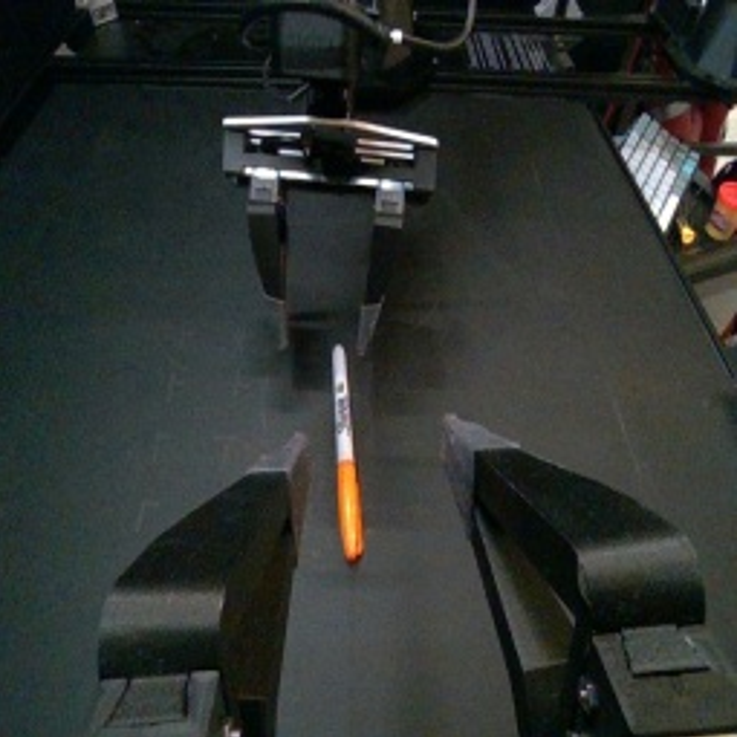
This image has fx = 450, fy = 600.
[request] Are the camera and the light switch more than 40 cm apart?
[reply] I can't find the light switch in this picture.
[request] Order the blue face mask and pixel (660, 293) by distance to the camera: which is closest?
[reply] This photo doesn't show any blue face mask.
[request] From this vantage point, how far off is the pen?
[reply] around 30.9 cm
